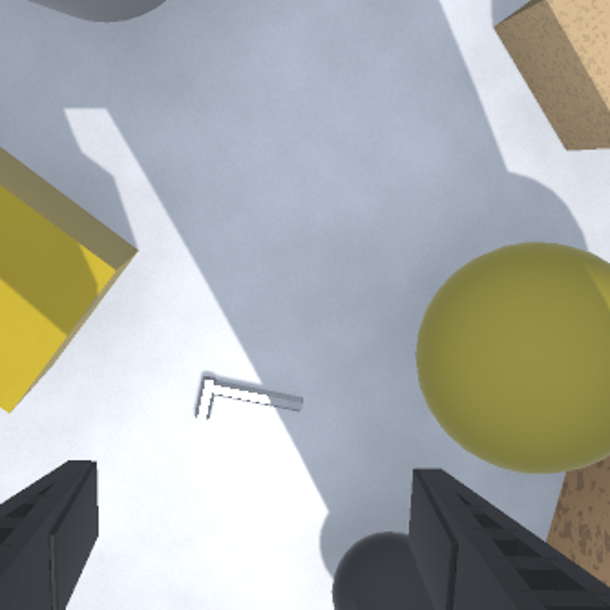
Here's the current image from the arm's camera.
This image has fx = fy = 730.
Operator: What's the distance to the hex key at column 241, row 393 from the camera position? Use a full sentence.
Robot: The camera sees the hex key at column 241, row 393 at a depth of 23.9 cm.
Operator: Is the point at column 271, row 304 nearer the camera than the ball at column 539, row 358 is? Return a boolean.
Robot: false
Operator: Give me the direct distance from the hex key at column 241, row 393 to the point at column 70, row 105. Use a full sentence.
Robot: In the real scene, the hex key at column 241, row 393 and the point at column 70, row 105 are separated by 10.6 cm, point to point.
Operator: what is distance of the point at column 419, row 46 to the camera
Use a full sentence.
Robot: The photo places the point at column 419, row 46 at a depth of 23.0 cm.
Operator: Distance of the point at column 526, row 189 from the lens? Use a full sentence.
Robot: Relative to the camera, the point at column 526, row 189 sits at a depth of 24.2 cm.
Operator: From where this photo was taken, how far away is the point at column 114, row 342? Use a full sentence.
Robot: Relative to the camera, the point at column 114, row 342 sits at a depth of 23.7 cm.
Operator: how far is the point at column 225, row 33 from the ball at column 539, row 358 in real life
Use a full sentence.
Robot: The real-world distance between the ball at column 539, row 358 and the point at column 225, row 33 is approximately 13.2 cm.
